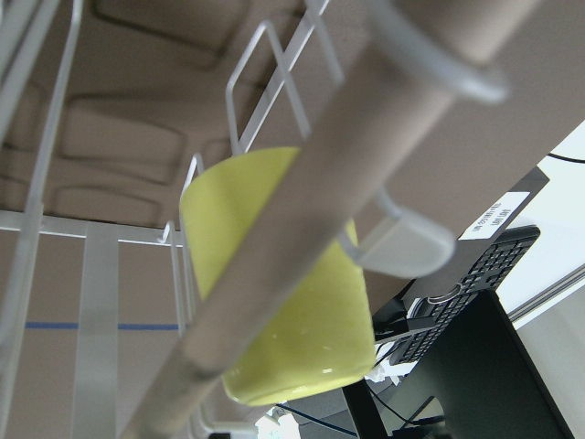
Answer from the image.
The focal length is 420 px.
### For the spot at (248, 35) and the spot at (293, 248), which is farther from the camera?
spot at (248, 35)

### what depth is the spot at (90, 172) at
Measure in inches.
10.0

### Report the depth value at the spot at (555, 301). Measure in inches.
38.1

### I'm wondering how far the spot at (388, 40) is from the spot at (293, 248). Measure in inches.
1.3

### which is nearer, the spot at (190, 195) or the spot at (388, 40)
spot at (388, 40)

